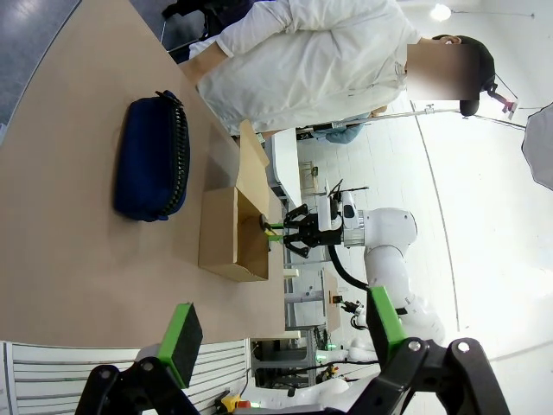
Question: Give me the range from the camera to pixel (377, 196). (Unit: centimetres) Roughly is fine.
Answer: roughly 435cm

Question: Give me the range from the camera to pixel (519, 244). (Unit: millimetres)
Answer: roughly 3423mm

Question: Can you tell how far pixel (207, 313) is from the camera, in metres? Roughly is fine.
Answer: roughly 0.67m

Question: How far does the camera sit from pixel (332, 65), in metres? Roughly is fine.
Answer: roughly 0.77m

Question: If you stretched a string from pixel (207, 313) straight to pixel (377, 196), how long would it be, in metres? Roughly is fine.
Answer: roughly 4.03m

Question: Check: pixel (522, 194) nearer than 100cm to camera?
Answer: no

